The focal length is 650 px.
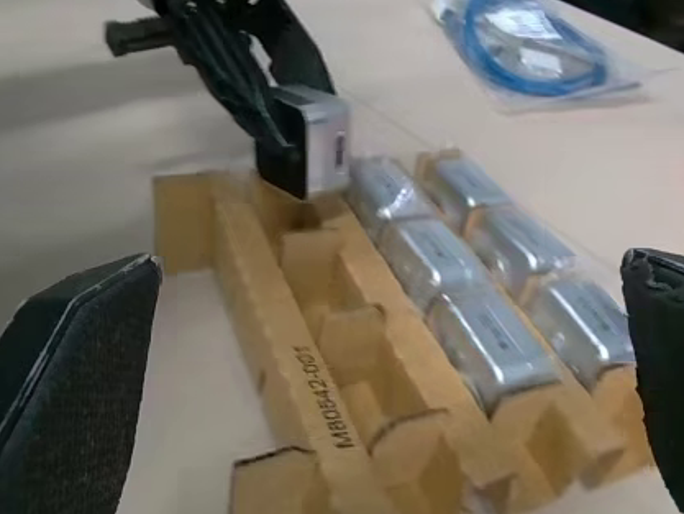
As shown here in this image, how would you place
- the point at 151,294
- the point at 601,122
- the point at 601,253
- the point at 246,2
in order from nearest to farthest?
1. the point at 151,294
2. the point at 246,2
3. the point at 601,253
4. the point at 601,122

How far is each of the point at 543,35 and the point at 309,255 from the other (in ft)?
1.23

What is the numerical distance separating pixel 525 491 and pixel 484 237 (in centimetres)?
11.0

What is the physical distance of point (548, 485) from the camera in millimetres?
238

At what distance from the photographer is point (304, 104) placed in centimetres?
25.7

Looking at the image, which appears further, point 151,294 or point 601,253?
point 601,253

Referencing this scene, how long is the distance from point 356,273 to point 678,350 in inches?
7.27

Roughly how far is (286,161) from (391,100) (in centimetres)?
23.5

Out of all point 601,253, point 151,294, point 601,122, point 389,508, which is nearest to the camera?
point 151,294

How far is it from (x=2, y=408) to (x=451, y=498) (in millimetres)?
178

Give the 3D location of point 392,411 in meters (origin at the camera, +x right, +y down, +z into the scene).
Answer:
(0.018, 0.055, 0.238)

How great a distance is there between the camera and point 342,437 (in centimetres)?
21.0

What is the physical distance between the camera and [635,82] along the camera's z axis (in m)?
0.53

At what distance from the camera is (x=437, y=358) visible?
23.9 centimetres

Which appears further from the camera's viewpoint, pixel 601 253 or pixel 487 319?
pixel 601 253

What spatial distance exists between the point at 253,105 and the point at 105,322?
193 mm

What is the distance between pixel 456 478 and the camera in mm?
210

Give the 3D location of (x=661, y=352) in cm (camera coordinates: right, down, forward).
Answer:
(4.3, 1.3, 8.8)

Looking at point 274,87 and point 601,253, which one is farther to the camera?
point 601,253

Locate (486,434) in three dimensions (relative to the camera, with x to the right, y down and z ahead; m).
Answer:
(0.048, 0.058, 0.217)

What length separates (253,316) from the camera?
25.0 centimetres

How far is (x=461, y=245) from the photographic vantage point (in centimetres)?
27.6

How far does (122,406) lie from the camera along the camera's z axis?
0.09 meters
